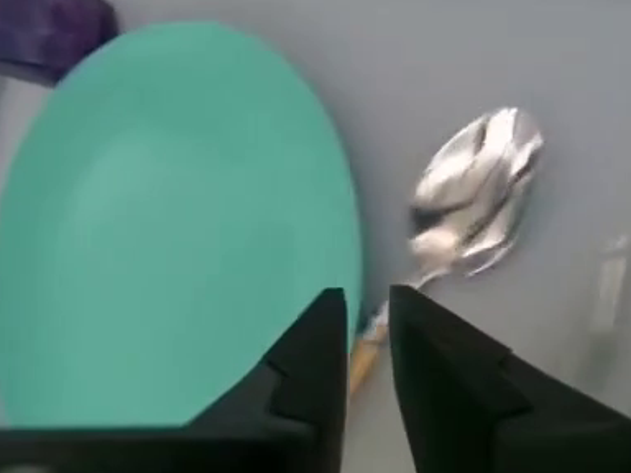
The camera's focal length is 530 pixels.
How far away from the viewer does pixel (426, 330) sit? 3.3 in.
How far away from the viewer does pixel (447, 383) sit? 2.9 in.
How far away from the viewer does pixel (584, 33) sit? 7.3 in.
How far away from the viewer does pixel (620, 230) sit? 6.9 in.
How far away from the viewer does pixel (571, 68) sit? 7.4 in.
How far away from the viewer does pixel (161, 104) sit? 11.0 in.
